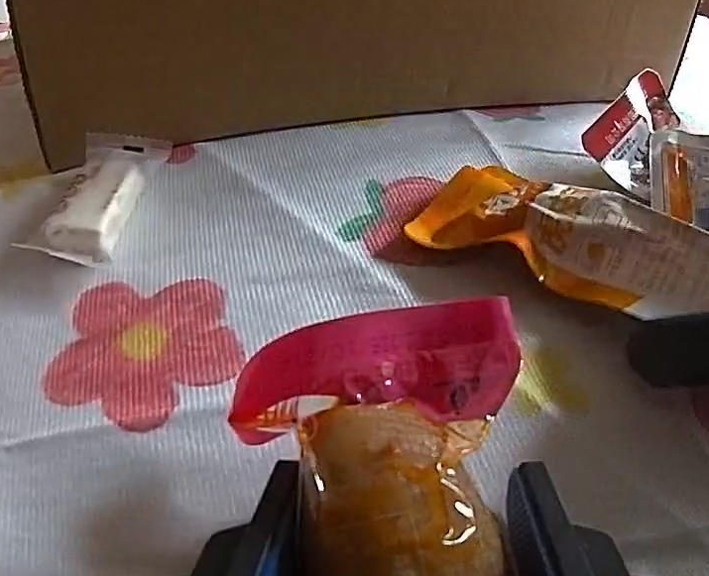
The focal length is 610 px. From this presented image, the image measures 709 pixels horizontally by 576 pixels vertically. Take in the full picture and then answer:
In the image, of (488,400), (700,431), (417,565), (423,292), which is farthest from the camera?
(423,292)

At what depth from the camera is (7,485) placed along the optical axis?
4.88 inches

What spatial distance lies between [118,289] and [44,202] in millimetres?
65

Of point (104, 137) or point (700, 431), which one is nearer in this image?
point (700, 431)

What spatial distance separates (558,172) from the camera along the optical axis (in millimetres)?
227

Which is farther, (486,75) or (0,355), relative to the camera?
(486,75)

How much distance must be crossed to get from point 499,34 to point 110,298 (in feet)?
0.597

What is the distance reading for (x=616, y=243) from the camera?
16.2 centimetres

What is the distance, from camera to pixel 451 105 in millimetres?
255

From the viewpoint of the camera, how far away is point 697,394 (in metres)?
0.149

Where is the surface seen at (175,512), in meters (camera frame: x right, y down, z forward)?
(-0.040, 0.048, 0.123)

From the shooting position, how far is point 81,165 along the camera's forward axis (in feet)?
0.725

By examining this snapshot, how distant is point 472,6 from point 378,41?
0.133ft

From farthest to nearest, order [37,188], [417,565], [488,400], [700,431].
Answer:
1. [37,188]
2. [700,431]
3. [488,400]
4. [417,565]

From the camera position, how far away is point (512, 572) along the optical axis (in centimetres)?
9.1

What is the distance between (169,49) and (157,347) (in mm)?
111

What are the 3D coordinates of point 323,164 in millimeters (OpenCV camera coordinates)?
(-12, -46, 222)

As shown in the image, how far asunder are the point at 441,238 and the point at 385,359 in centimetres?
7.4

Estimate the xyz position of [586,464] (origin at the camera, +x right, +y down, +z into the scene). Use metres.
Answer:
(0.055, 0.042, 0.134)

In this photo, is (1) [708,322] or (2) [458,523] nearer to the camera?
(2) [458,523]

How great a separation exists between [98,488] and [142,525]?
1.5cm

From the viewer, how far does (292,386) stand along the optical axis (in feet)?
0.387

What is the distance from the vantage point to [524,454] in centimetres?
13.6
